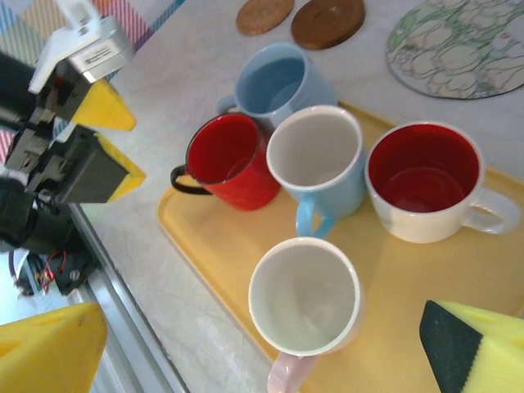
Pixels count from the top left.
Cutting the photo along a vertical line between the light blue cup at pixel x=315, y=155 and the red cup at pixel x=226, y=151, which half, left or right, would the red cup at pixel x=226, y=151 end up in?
left
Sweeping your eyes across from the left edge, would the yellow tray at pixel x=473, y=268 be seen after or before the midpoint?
after
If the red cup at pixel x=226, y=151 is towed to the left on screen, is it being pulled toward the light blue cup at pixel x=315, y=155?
no
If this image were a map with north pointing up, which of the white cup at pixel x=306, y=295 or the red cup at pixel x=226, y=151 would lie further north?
the red cup
